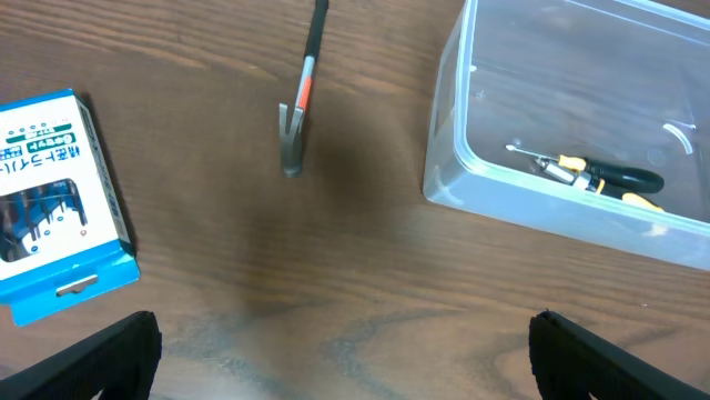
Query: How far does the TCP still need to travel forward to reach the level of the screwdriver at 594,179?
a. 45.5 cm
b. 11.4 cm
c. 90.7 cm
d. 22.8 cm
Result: d.
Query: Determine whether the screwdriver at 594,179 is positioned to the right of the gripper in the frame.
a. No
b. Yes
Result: b.
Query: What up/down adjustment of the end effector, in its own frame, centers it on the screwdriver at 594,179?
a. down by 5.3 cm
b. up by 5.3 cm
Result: a.
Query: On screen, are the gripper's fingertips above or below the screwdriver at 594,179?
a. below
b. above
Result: a.
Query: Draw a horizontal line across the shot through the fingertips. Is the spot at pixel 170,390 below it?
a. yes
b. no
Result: a.
